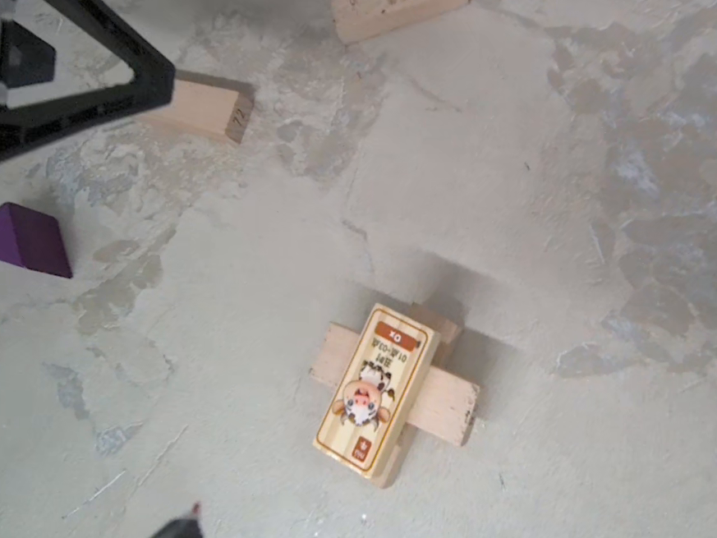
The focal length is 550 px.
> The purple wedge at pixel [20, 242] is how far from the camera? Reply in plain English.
The distance between the lens and the purple wedge at pixel [20, 242] is 0.34 m.
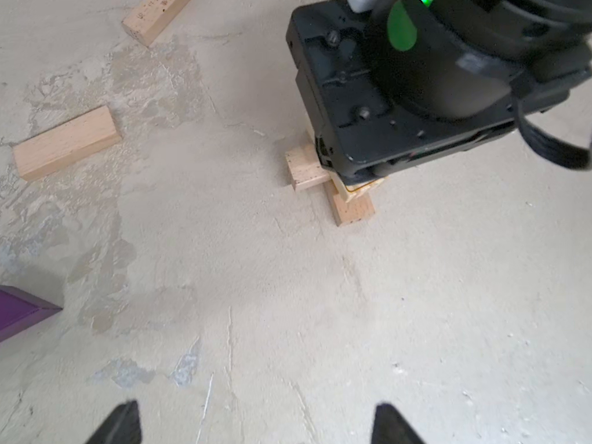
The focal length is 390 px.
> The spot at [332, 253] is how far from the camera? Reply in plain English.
The distance between the lens and the spot at [332, 253] is 0.28 m.
